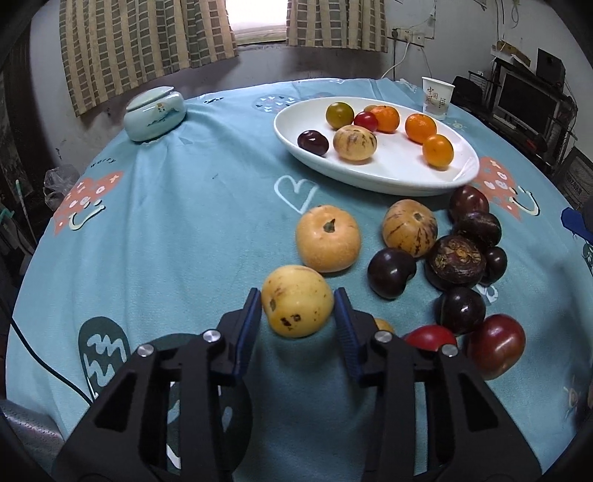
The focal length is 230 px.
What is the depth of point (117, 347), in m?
0.105
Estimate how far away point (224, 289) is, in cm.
14.1
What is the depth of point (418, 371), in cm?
6.2
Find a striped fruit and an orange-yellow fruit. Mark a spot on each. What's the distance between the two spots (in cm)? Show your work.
Striped fruit: pixel (410, 227), depth ~ 13.5 cm
Orange-yellow fruit: pixel (328, 238), depth ~ 13.7 cm
Difference in the image plane ~ 5.4 cm
Depth difference = 13.7 - 13.5 = 0.2 cm
Distance = sqrt(difference in the image plane**2 + depth difference**2) = sqrt(5.4**2 + 0.2**2) = 5.4 cm
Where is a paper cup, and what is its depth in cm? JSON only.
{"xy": [437, 97], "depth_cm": 32.3}
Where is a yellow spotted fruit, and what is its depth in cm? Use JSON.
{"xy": [297, 306], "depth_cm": 10.2}
